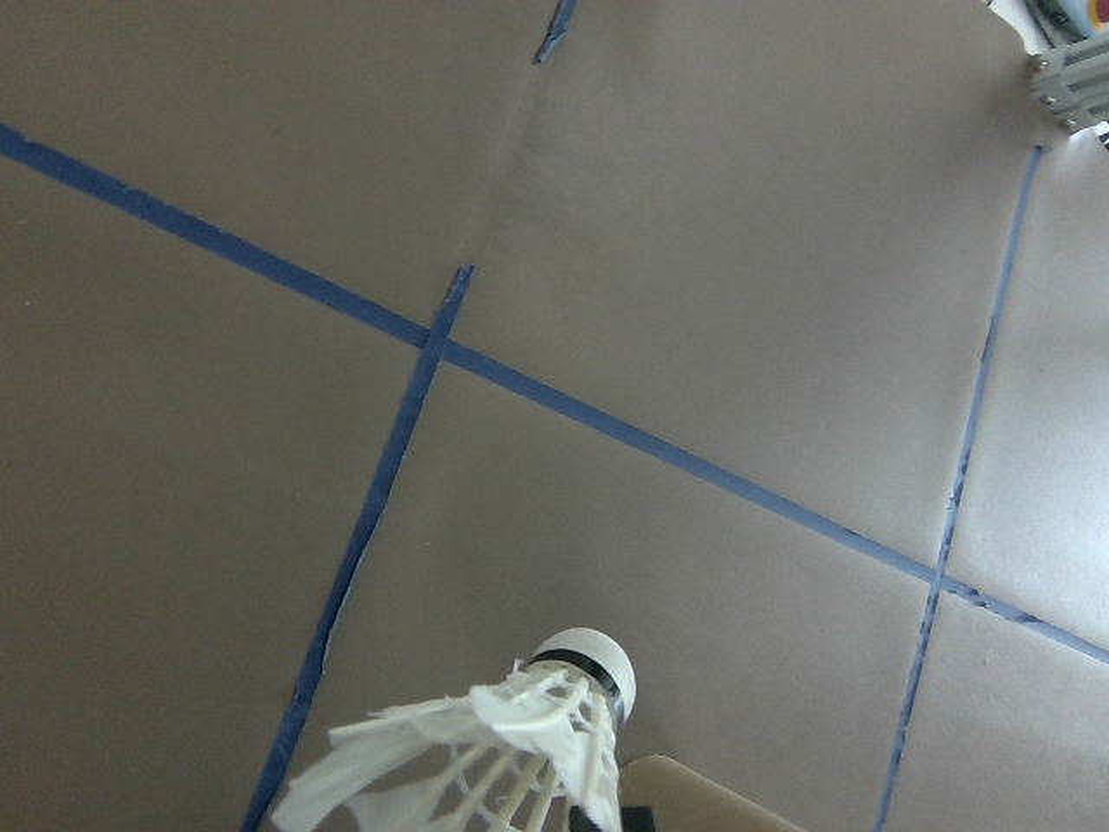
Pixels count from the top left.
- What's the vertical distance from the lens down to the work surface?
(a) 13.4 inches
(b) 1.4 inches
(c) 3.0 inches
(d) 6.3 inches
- a
